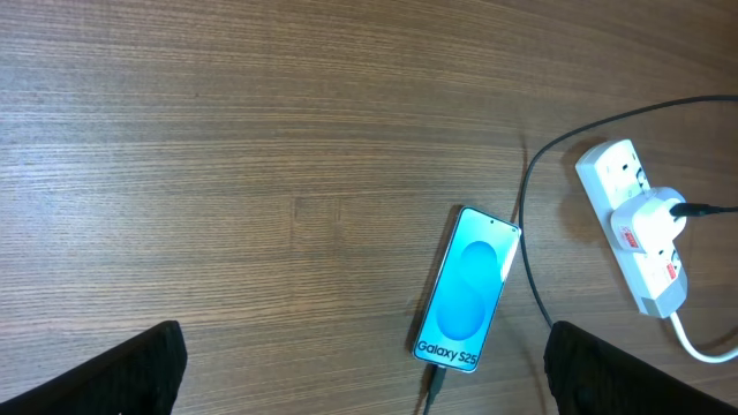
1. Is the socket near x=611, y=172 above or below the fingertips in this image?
above
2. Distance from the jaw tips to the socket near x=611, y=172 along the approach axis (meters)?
0.282 meters
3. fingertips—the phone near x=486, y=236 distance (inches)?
11.0 inches
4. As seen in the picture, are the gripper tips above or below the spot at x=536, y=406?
above
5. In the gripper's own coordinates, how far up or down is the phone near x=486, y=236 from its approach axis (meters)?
down: 0.106 meters
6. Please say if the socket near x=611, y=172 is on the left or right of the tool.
right
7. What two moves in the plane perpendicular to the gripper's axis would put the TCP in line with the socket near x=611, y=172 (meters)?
right: 0.244 meters / down: 0.059 meters
